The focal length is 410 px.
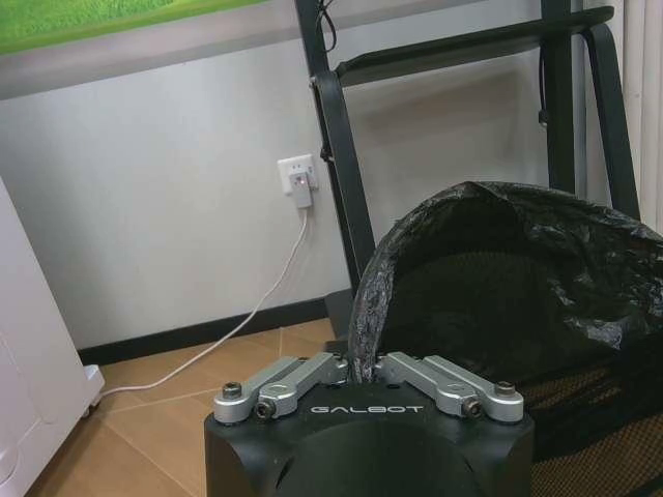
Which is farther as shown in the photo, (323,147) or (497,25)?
(497,25)

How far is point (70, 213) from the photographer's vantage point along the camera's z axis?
0.985 metres

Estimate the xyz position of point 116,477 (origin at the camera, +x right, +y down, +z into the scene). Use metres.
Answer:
(-0.374, 0.384, 0.697)

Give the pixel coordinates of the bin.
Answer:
(518,310)

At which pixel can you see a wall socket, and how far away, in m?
(291, 166), 0.990 m

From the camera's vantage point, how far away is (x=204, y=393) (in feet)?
2.894

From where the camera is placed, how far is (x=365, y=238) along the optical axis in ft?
2.452

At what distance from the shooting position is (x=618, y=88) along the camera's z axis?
0.756 m

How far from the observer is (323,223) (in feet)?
3.431

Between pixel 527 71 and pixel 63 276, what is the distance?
1.262 m

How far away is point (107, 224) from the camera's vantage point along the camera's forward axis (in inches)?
39.34

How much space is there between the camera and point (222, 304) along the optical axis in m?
1.087

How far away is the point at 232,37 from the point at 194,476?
0.883 m

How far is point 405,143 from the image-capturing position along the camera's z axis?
3.298ft

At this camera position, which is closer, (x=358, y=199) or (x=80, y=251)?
(x=358, y=199)

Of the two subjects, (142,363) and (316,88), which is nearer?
(316,88)

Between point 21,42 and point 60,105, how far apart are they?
137mm

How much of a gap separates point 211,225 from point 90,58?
1.471 ft

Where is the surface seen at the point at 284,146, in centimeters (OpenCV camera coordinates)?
(-11.8, -26.2, 98.3)
